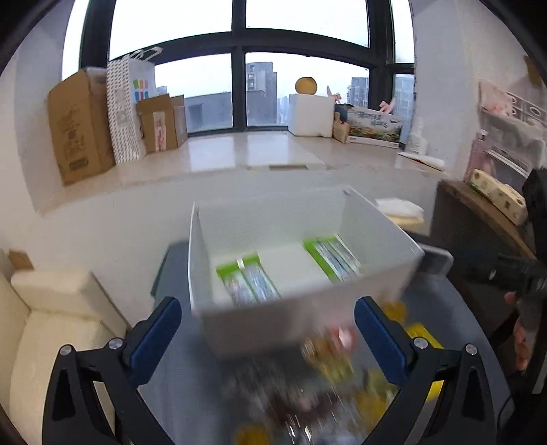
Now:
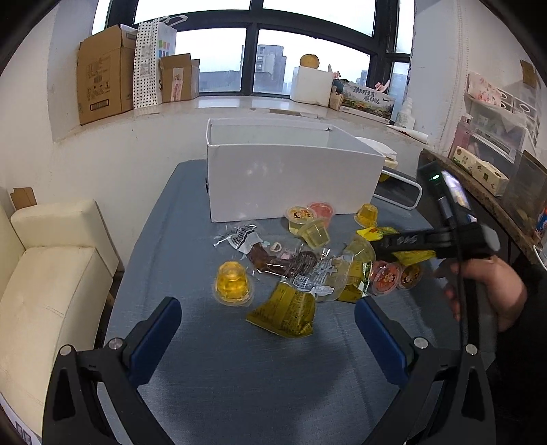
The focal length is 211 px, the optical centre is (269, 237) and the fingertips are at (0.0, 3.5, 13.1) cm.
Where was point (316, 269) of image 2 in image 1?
[340, 412]
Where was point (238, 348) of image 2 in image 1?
out of view
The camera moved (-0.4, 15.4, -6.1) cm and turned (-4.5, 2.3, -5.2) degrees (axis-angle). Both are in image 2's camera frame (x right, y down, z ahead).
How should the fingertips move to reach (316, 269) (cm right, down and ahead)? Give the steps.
In image 1: (340, 412)
Lens distortion: too large to triangulate
Depth ≈ 24.7 cm
Right of the camera ≈ 5.6 cm
Down from the camera ≈ 3.9 cm
From the fingertips = (right, down, depth) - fingertips = (5.6, 3.9, 24.7) - (0.0, 3.5, 13.1) = (5.6, 0.4, 11.6) cm
Is that point where the fingertips would close? no
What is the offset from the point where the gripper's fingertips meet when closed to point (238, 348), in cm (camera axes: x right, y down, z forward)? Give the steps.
In image 1: out of view, so can't triangulate
Depth ≈ 17.4 cm
Right of the camera ≈ -2.9 cm
Down from the camera ≈ 10.4 cm
From the fingertips = (right, down, depth) - fingertips = (-2.9, 10.4, 17.4) - (0.0, 3.5, 13.1) = (-2.9, 6.9, 4.3) cm
Is that point where the fingertips would close? no
